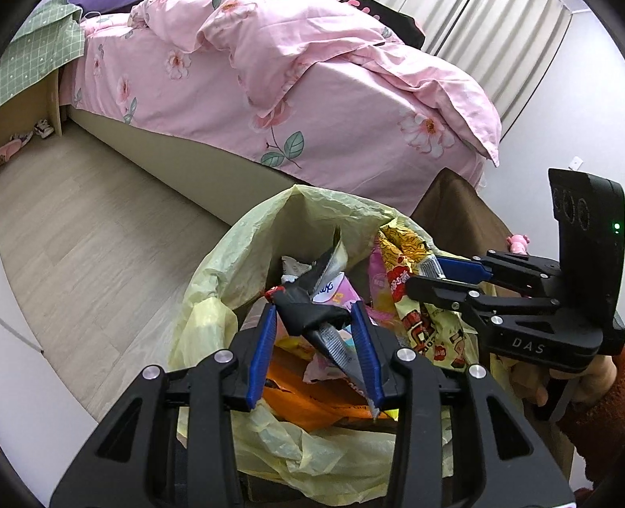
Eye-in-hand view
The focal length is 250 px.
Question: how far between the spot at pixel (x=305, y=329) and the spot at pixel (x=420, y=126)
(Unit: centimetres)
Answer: Approx. 41.9 cm.

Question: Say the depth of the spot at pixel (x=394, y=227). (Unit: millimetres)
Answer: Approx. 192 mm.

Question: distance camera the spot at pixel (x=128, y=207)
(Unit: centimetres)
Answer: Approx. 64.5 cm.

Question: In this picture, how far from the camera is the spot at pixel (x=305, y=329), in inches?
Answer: Approx. 4.4 in.

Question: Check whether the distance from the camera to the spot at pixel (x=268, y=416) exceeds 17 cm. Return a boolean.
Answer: False

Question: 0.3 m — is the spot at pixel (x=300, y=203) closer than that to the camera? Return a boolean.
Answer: True

